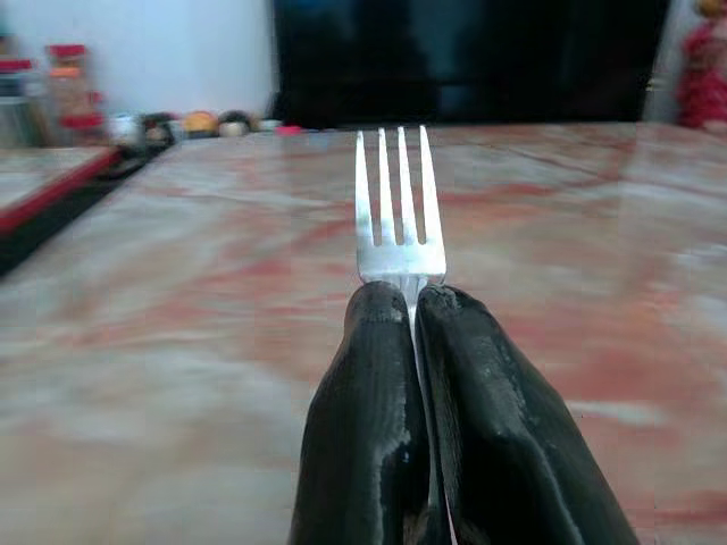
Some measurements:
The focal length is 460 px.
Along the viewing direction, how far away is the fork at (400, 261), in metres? 0.116 metres.
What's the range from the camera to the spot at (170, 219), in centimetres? 46.6 centimetres.
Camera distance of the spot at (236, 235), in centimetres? 42.0 centimetres.
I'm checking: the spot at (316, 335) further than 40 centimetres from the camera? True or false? False.
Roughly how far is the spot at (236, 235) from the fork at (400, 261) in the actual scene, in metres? 0.331 metres.
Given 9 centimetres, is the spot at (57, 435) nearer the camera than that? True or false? False.
